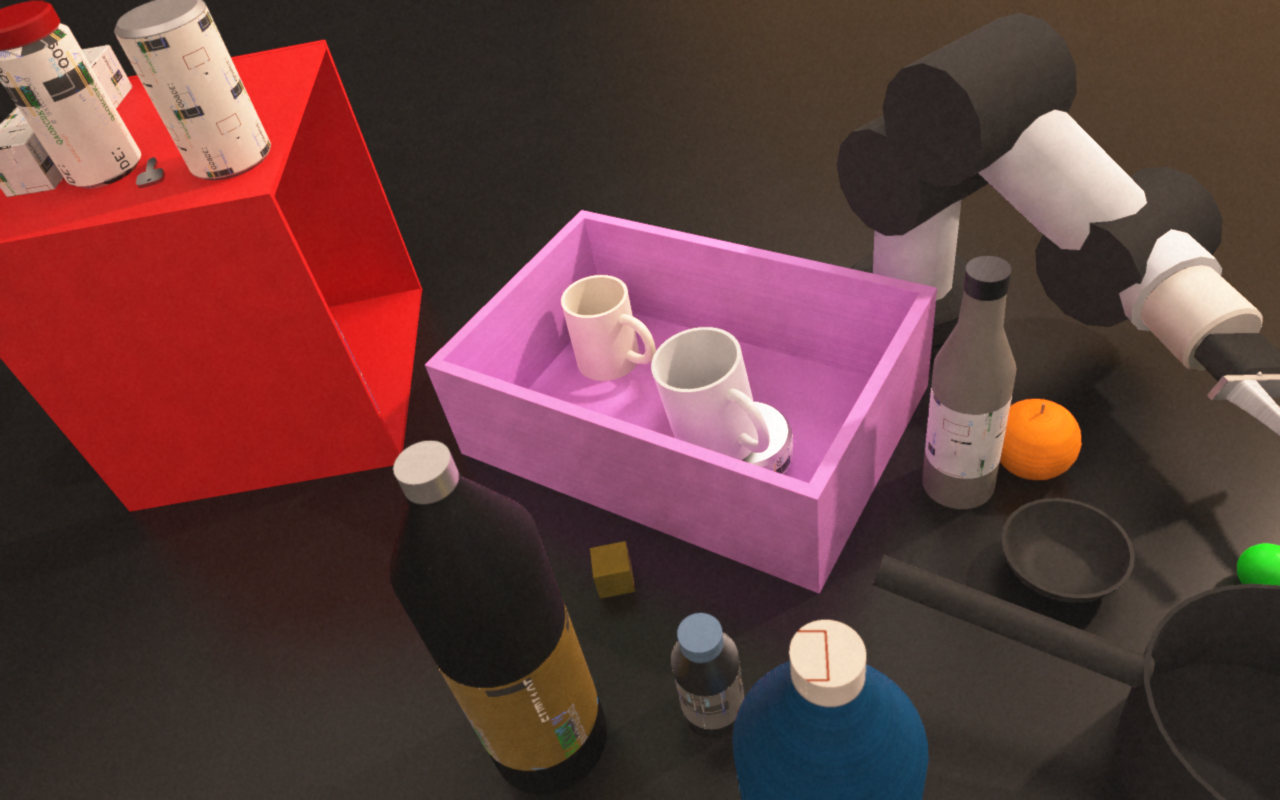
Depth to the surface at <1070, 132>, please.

0.756 meters.

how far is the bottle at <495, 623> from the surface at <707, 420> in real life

0.303 meters.

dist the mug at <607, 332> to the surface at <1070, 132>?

0.443 meters.

